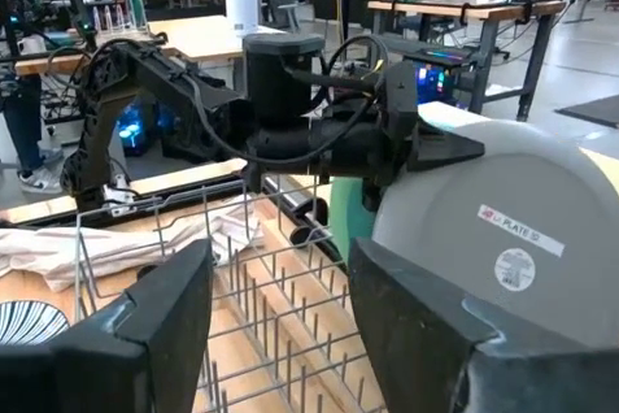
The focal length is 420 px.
1. Would the gripper still be short of the grey plate near 534,237 after advancing 10 centimetres in the direction it points? Yes or no?
yes
2. Is the target, the grey plate near 534,237, left or right of where the fingers are?
right
